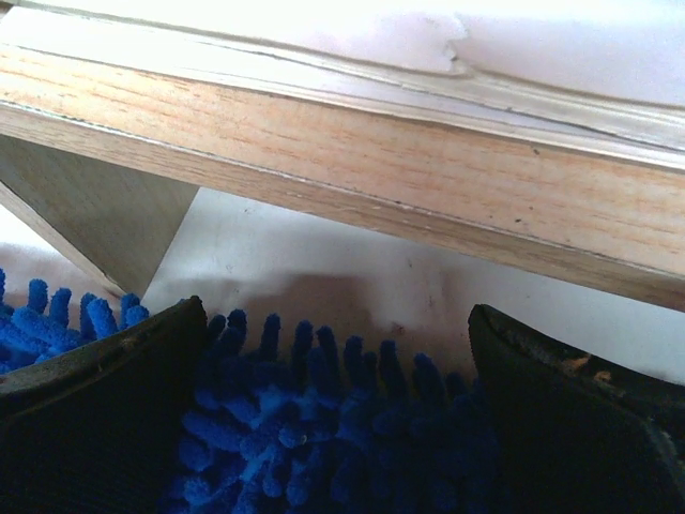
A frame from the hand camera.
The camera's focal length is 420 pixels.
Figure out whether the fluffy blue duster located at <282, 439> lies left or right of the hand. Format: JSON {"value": "left"}
